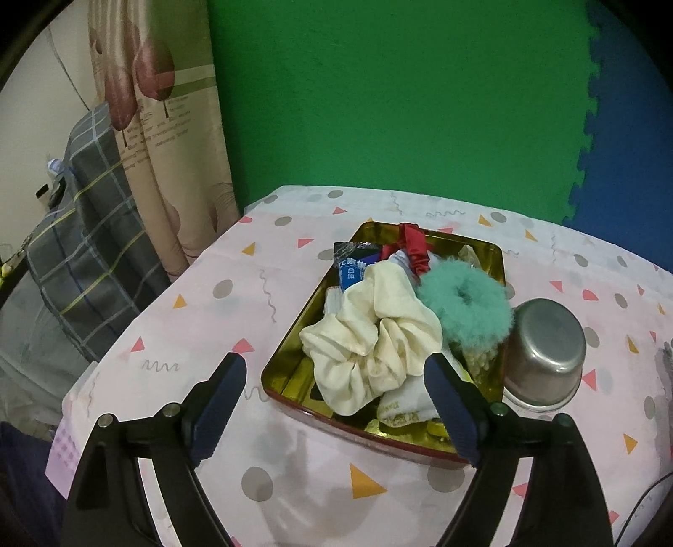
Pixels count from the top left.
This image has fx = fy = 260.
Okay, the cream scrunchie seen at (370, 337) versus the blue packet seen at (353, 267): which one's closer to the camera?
the cream scrunchie
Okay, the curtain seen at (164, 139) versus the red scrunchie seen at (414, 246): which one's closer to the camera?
the red scrunchie
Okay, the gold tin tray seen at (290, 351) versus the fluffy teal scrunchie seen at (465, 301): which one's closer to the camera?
the fluffy teal scrunchie
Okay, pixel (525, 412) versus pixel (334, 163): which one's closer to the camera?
pixel (525, 412)
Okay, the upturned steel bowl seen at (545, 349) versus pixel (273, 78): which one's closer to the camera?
the upturned steel bowl seen at (545, 349)
